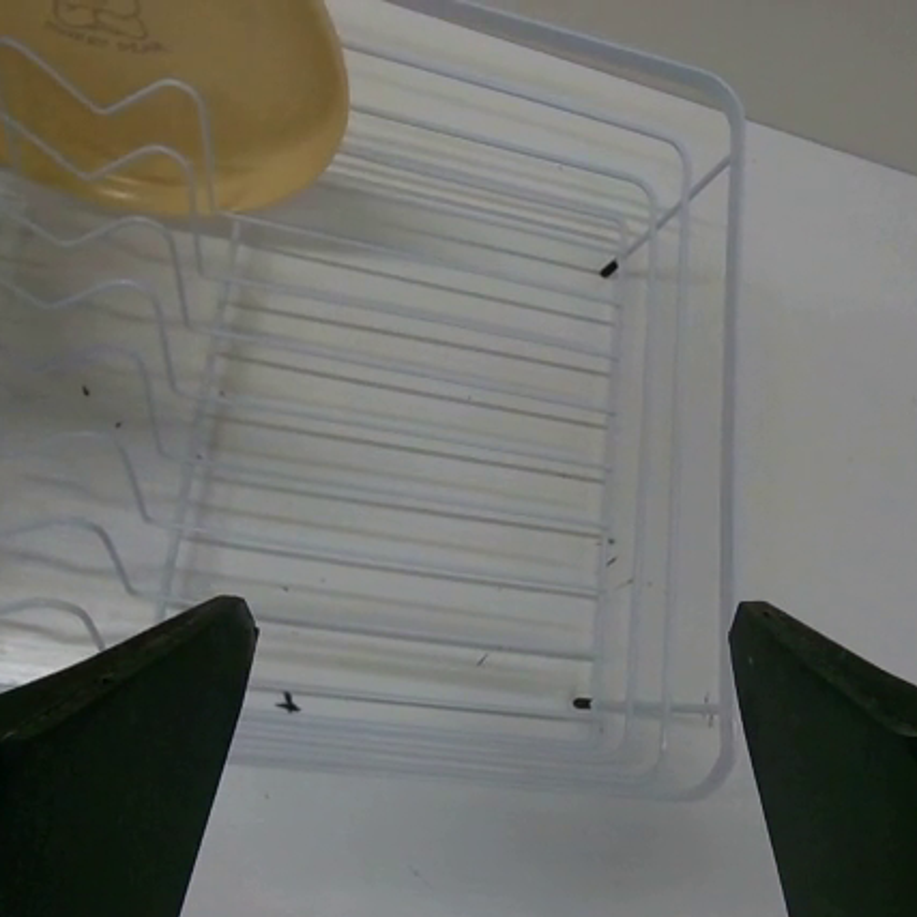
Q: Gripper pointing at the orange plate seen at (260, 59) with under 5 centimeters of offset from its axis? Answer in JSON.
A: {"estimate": false}
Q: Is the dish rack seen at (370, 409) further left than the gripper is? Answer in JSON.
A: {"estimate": true}
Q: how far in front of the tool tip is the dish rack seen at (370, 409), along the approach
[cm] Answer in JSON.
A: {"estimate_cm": 22.1}
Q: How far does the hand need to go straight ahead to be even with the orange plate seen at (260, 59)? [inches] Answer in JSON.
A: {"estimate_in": 9.8}
